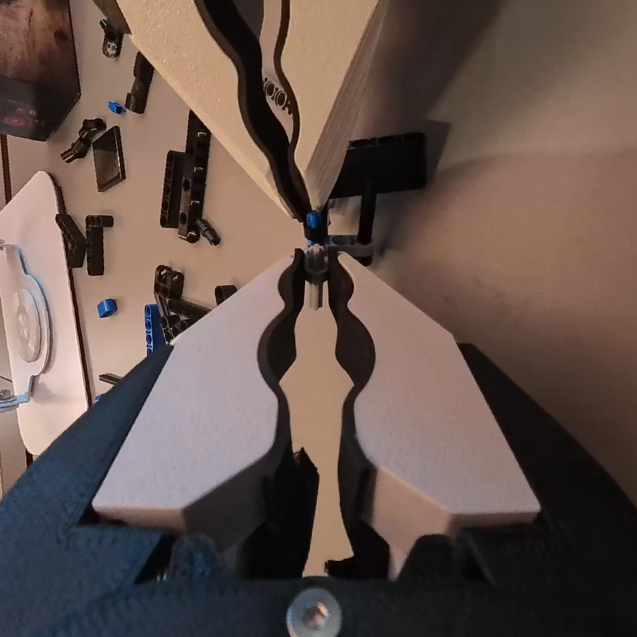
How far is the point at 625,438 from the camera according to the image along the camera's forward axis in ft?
0.385

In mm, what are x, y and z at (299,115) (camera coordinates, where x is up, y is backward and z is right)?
(50, -109, -5)

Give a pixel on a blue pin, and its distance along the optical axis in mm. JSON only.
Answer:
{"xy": [312, 220], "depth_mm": 137}

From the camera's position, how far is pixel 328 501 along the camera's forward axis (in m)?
0.189

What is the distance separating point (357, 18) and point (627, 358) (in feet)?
0.338

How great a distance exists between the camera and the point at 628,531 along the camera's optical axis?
62mm

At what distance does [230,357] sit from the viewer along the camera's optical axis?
0.299 feet

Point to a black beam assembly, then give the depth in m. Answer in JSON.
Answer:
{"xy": [387, 166], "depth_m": 0.145}

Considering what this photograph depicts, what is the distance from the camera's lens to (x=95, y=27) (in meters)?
0.277

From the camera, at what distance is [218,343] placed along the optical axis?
0.313 feet

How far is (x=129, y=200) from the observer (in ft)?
0.890

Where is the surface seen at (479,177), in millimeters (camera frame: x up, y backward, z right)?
(42, -134, 48)

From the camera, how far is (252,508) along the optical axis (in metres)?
0.071

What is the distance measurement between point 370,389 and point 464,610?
0.039 m

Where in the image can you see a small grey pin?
(315, 285)

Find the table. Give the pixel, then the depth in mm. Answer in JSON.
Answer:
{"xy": [598, 172], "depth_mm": 114}
